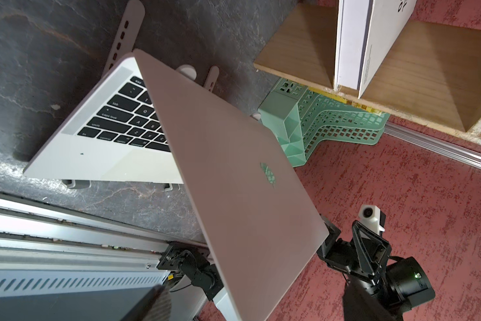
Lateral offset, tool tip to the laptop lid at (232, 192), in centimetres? left 2 cm
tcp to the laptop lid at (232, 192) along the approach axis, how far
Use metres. 0.10 m
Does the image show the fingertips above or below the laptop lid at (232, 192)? below
